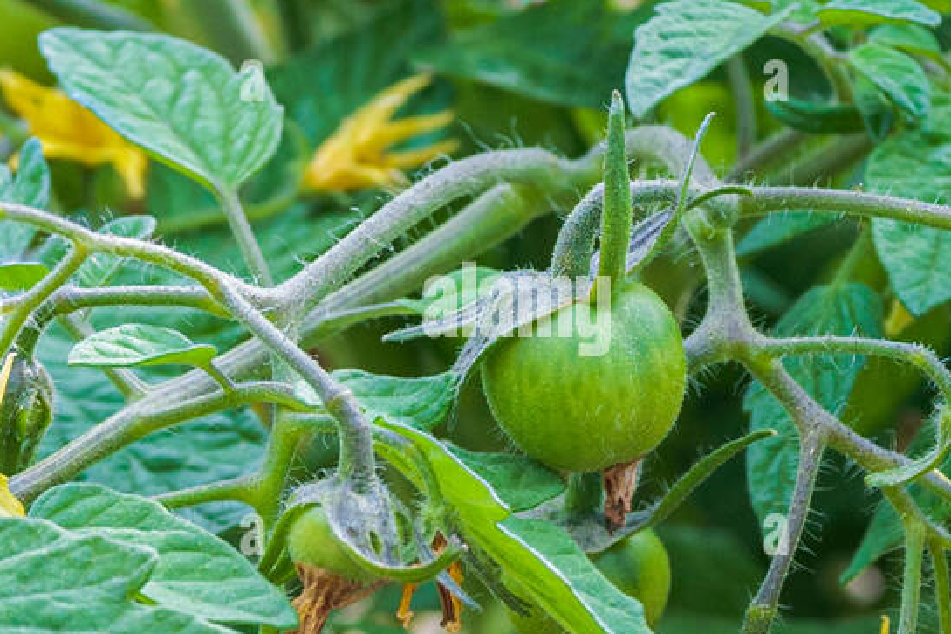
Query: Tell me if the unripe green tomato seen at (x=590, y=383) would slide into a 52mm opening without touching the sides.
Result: yes
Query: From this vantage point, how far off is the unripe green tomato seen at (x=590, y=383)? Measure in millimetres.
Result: approx. 423mm
